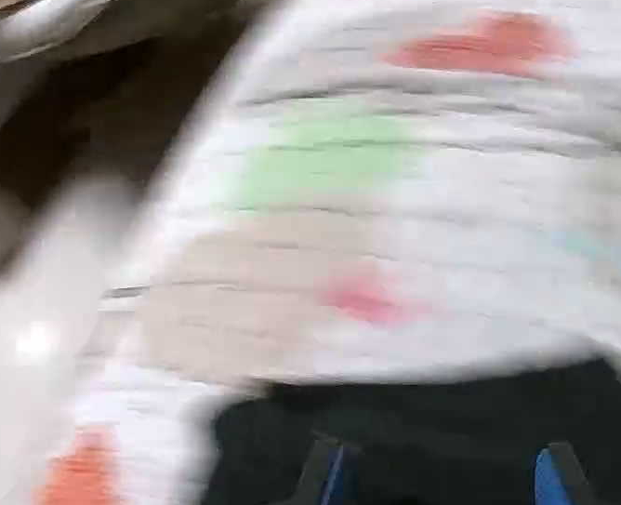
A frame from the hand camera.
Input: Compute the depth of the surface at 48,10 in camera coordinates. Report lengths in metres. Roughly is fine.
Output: About 0.61 m from the camera.
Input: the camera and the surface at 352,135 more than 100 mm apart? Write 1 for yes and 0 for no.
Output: 1
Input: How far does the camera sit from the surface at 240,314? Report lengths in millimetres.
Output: Roughly 260 mm.
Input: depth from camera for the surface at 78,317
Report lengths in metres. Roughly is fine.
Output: The depth is 0.89 m.
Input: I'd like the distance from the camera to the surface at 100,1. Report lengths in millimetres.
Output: 541 mm.
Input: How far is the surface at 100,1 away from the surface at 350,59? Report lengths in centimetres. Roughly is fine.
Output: Close to 36 cm.
